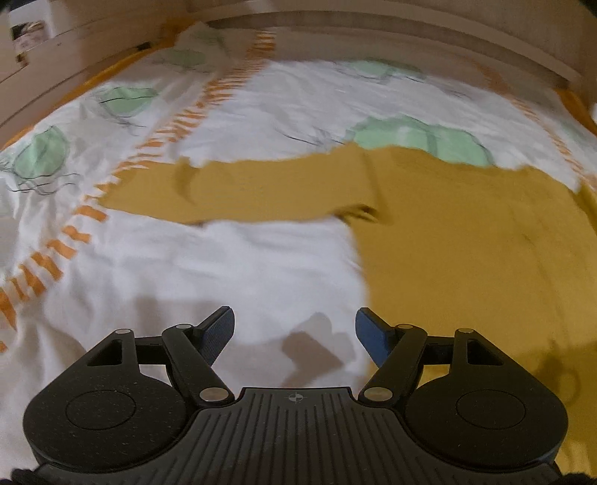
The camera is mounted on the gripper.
<question>Is the surface at (353, 190) in excess of 0.12 meters from the lens? True or false?</question>
<answer>true</answer>
<question>How far away does the surface at (417, 282) sit from the point where this was shot? Tell me briefly.</question>
<answer>That's 0.198 meters.</answer>
<question>Check if the surface at (518, 141) is closer to camera than the surface at (471, 113). True or false?</question>
<answer>true</answer>
<question>With the surface at (297, 297) as zero, what's the depth of the surface at (516, 218)? Tell me briefly.</question>
<answer>The surface at (516, 218) is farther by 0.036 meters.</answer>
<question>Give the depth of the surface at (430, 263) relative to the camera. Tell me briefly.</question>
<answer>0.208 meters, roughly.</answer>
<question>what's the real distance the surface at (518, 141) to the surface at (297, 297)
Tell me briefly.</question>
<answer>The distance is about 0.503 meters.</answer>
